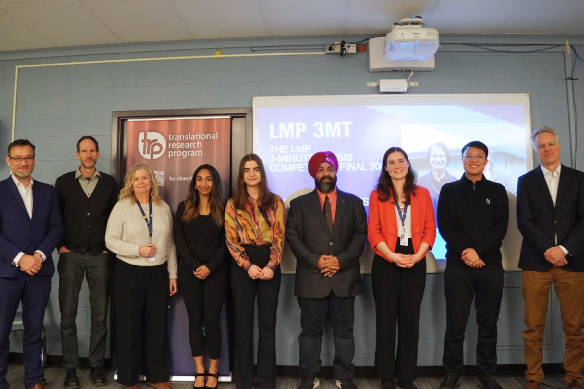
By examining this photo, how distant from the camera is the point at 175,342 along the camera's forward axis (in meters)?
3.33

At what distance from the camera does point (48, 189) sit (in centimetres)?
294

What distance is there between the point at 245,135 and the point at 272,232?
107 cm

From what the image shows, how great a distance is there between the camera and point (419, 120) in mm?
3404

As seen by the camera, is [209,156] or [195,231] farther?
[209,156]

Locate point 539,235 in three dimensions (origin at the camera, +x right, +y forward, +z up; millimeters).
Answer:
(1858, 2764, -311)

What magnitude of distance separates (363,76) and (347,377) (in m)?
2.62

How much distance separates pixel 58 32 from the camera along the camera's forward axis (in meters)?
3.43

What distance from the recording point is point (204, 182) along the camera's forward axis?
301cm

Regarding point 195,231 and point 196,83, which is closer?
point 195,231

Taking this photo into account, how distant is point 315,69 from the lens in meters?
3.52

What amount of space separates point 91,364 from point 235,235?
5.51 feet

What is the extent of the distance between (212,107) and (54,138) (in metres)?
1.64

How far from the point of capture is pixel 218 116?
11.6 ft

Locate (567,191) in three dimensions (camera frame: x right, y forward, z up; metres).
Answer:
(2.12, 2.83, 0.03)

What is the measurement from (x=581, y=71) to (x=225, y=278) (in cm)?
380

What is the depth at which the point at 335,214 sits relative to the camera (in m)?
2.87

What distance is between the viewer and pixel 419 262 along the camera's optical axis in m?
2.81

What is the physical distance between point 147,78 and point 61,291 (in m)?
2.09

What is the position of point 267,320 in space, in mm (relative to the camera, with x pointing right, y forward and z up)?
(-191, 2838, -975)
